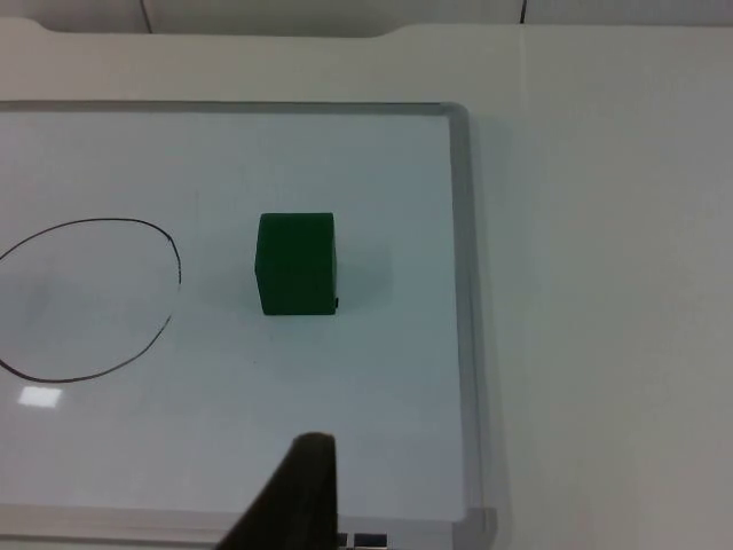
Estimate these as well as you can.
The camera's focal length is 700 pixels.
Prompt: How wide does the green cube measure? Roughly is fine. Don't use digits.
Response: five centimetres

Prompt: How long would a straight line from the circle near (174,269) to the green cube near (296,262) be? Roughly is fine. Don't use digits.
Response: twelve centimetres

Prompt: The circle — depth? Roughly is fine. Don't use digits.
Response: fifty centimetres

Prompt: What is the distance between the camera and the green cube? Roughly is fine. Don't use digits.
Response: forty-three centimetres

